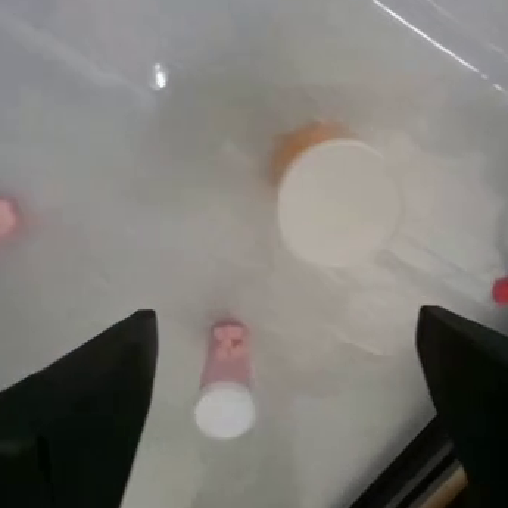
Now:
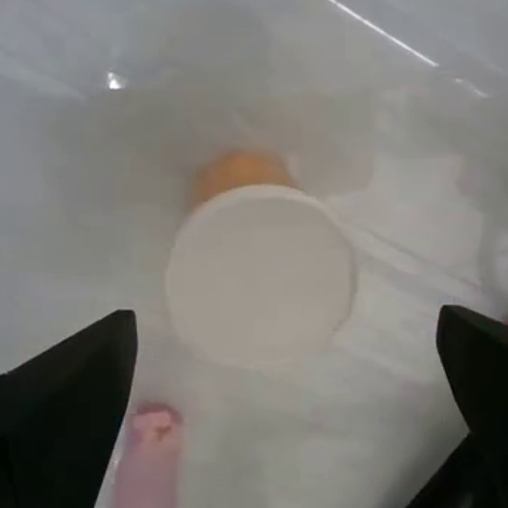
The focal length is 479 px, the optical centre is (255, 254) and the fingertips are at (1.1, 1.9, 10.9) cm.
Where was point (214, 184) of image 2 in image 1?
[304, 141]
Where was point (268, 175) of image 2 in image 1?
[346, 136]
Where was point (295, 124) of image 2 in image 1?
[359, 104]
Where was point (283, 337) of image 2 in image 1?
[351, 245]
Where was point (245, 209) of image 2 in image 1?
[336, 154]
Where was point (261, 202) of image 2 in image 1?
[347, 147]
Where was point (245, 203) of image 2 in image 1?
[337, 149]
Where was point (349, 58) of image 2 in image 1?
[403, 56]
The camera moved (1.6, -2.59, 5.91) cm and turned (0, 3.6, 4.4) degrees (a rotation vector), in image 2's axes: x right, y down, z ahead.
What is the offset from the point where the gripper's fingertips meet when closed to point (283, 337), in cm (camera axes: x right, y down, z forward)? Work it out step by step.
Match in image 1: (351, 245)
Lens distortion: small
Corrected for the turn = (351, 245) rotated by (0, -3.6, -4.4) degrees = (319, 239)
Shift in y = 239 - 337 = -98 px
Pixels from centre = 239 - 254 = -15 px
Depth = (focal length · move down - pixels from centre · move ahead) / shift = (479 · (-2.59) - (-15) · 5.91) / (-98) = (-1240.61 - (-88.65)) / (-98) = -1151.96 / (-98) = 11.8 cm
Right of the camera = (x - centre x) · depth / focal length = (283 - 255) · 11.8 / 479 = 0.7 cm
Down from the camera = (y - centre y) · depth / focal length = (337 - 254) · 11.8 / 479 = 2.0 cm
Offset = (right, down, depth) - fingertips = (0.7, 2.0, 11.8) - (1.1, 1.9, 10.9) = (-0.4, 0.1, 0.9) cm
Between the fingers? maybe
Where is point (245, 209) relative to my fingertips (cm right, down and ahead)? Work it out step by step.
Match in image 1: (336, 154)
Lens distortion: small
Corrected for the turn = (336, 154) rotated by (0, -3.6, -4.4) degrees = (298, 150)
Shift in y = 150 - 209 = -59 px
Pixels from centre = 150 - 254 = -104 px
Depth = (focal length · move down - pixels from centre · move ahead) / shift = (479 · (-2.59) - (-104) · 5.91) / (-59) = (-1240.61 - (-614.64)) / (-59) = -625.97 / (-59) = 10.6 cm
Right of the camera = (x - centre x) · depth / focal length = (245 - 255) · 10.6 / 479 = -0.2 cm
Down from the camera = (y - centre y) · depth / focal length = (209 - 254) · 10.6 / 479 = -1.0 cm
Offset = (right, down, depth) - fingertips = (-0.2, -1.0, 10.6) - (1.1, 1.9, 10.9) = (-1.3, -2.9, -0.3) cm
Between the fingers? no
